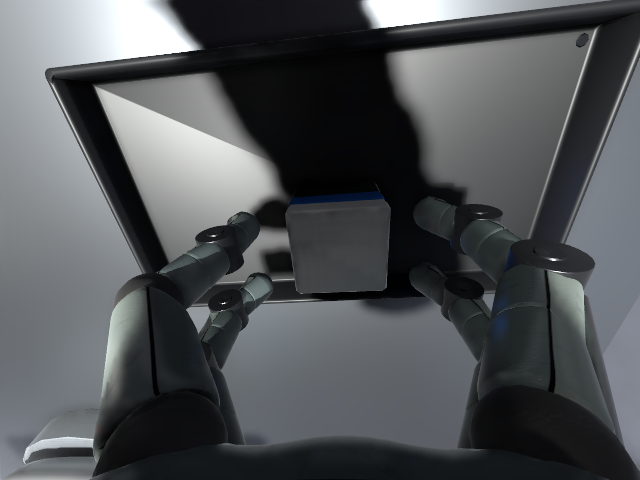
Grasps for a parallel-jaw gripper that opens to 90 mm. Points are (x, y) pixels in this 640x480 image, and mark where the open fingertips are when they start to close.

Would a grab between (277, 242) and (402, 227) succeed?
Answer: Yes

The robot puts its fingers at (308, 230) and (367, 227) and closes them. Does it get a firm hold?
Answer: No

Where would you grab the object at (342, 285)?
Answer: [[278, 232], [398, 225]]

